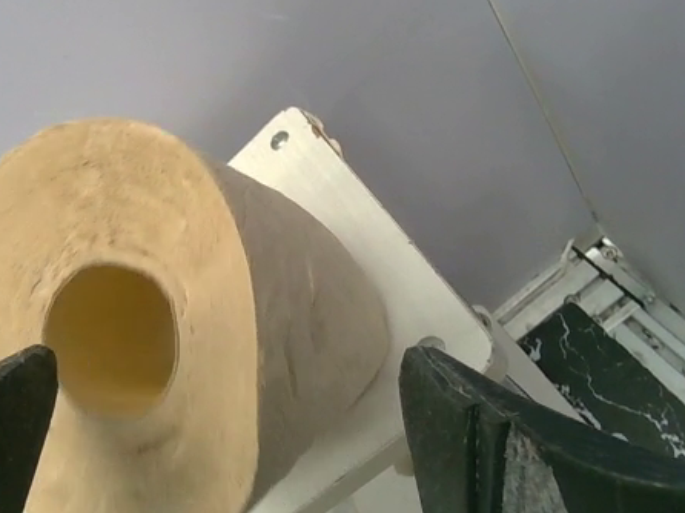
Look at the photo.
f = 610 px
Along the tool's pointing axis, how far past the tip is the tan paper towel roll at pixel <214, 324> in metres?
0.008m.

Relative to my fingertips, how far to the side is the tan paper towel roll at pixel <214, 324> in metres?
0.003m left.

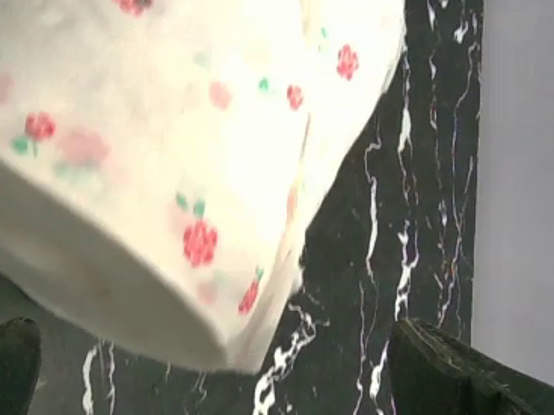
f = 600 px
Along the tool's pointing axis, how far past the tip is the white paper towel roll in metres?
0.016m.

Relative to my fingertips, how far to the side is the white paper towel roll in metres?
0.015m left.

